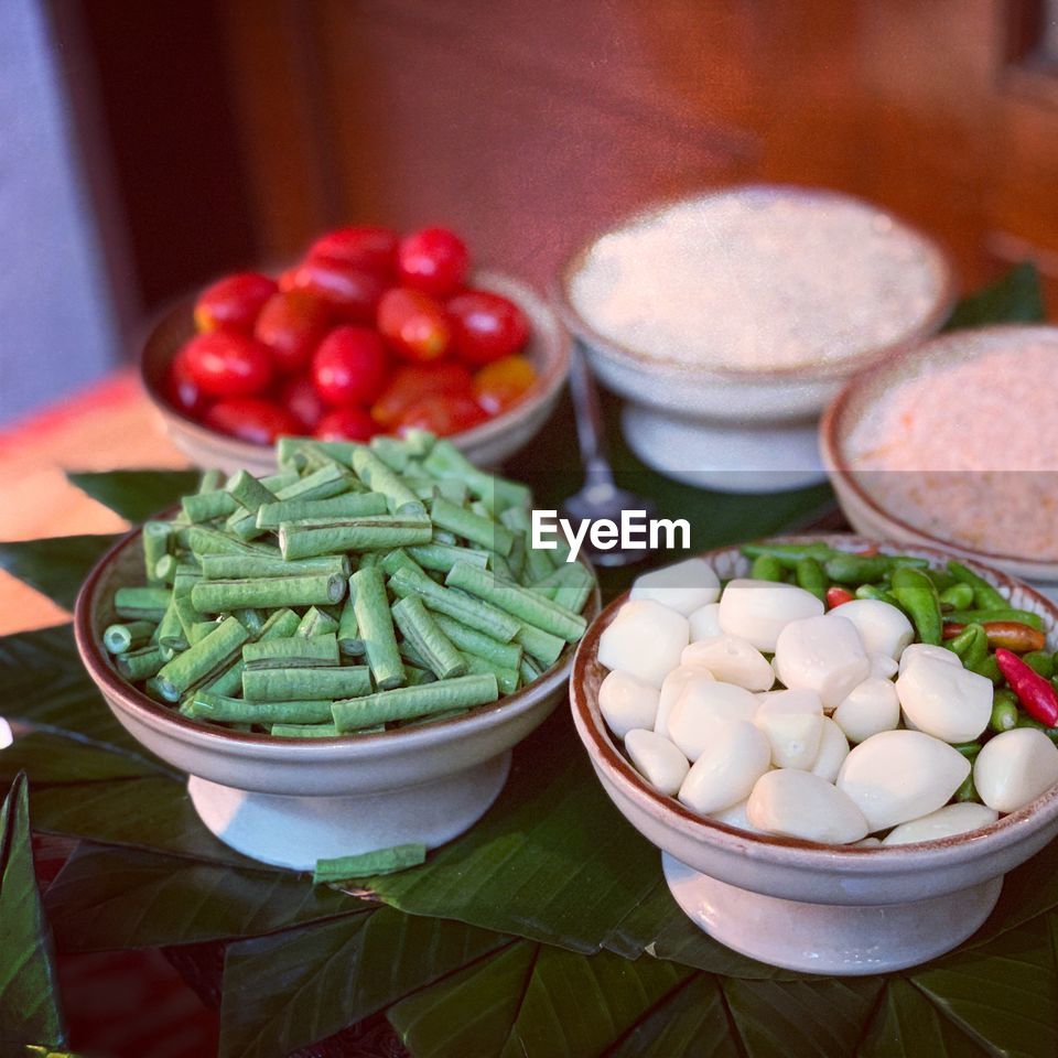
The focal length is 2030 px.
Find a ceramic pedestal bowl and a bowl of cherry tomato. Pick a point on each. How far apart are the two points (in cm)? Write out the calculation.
Ceramic pedestal bowl: pixel (841, 880), depth: about 45.8 cm
Bowl of cherry tomato: pixel (357, 353), depth: about 64.6 cm
Gap across the image: about 19.6 cm
Depth gap = 64.6 - 45.8 = 18.8 cm
Straight-line distance = sqrt(gap across the image^2 + depth gap^2) = sqrt(19.6^2 + 18.8^2) = 27.2 cm
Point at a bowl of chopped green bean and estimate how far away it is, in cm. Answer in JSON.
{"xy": [337, 645], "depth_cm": 50.6}
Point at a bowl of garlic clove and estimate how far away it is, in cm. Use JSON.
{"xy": [820, 764], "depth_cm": 48.0}
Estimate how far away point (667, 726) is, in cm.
48.8
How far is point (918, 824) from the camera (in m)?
0.469
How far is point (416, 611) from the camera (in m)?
0.513
